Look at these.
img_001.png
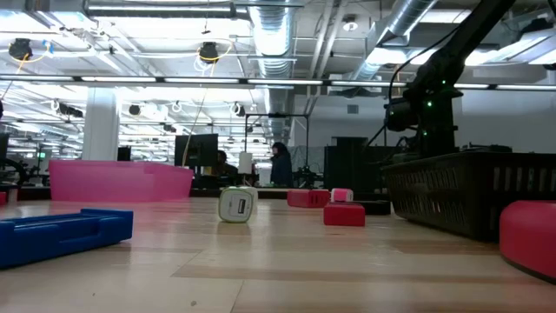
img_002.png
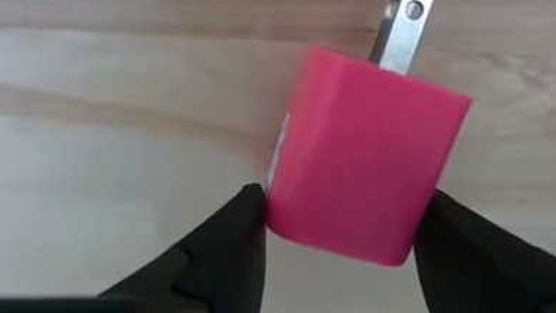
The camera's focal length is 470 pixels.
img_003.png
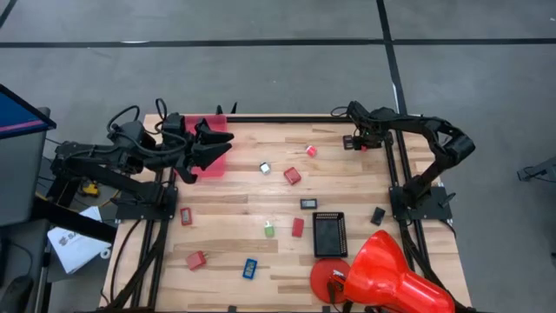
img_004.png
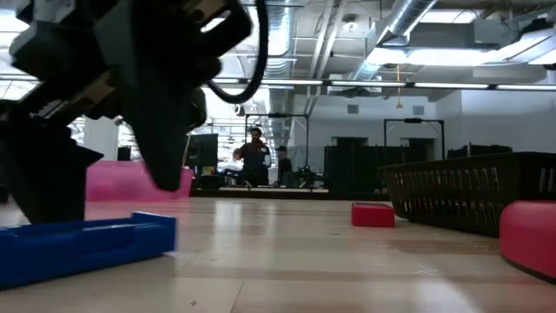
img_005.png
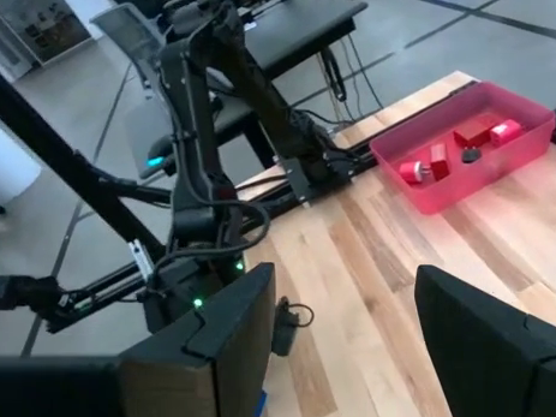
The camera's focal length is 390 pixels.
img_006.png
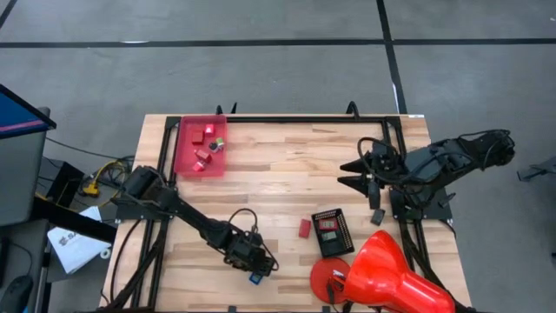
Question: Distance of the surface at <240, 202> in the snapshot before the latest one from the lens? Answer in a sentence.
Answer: That's 454 millimeters.

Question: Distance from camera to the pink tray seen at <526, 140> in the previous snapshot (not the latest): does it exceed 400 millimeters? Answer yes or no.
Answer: yes

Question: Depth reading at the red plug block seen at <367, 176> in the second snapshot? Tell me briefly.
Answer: Roughly 93 millimeters from the viewpoint.

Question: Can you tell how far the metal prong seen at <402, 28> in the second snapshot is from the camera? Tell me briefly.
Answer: Close to 94 millimeters.

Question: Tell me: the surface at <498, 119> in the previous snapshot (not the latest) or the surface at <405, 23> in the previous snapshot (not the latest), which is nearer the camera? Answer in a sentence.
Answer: The surface at <498, 119> in the previous snapshot (not the latest) is in front.

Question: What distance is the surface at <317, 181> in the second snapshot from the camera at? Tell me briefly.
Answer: Depth: 94 millimeters.

